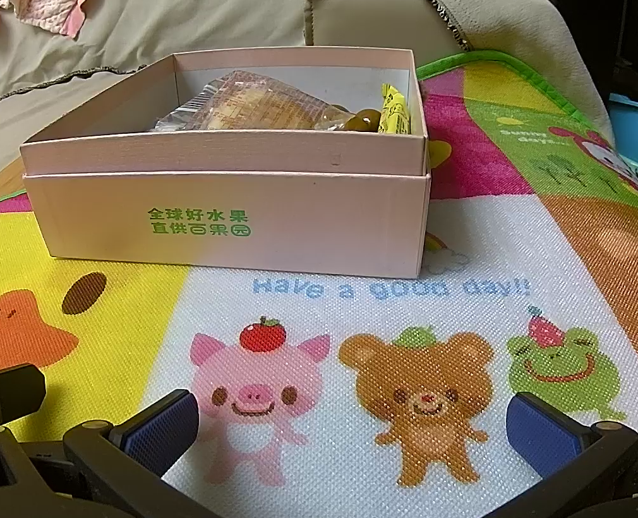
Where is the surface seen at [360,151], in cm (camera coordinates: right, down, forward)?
(1.6, -4.2, 17.8)

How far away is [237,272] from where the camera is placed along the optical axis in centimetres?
21.7

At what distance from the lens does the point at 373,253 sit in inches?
7.97

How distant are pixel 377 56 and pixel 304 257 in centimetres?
19.8

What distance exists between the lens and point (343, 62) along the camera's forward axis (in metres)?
0.334

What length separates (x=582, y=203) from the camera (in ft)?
0.851

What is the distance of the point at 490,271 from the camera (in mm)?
211

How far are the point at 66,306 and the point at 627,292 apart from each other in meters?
0.269

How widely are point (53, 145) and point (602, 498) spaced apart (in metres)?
0.241

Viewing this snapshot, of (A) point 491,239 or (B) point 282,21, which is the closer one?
(A) point 491,239

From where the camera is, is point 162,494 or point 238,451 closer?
point 162,494

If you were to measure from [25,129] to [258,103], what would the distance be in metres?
0.700

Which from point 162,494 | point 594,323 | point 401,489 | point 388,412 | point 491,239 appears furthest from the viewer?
point 491,239

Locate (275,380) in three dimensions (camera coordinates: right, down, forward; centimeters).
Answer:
(-1.6, 4.3, 16.5)

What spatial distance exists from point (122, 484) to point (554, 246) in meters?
0.226

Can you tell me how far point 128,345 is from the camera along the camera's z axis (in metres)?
0.182

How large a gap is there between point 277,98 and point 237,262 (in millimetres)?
90

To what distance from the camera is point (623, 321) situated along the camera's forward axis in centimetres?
17.4

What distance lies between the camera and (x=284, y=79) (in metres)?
0.348

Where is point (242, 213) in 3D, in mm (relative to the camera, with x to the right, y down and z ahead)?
(-33, -19, 200)

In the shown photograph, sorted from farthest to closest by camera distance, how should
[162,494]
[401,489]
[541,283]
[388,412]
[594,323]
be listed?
[541,283] → [594,323] → [388,412] → [401,489] → [162,494]

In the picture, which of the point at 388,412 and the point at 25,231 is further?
the point at 25,231

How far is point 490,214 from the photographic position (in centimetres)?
25.1
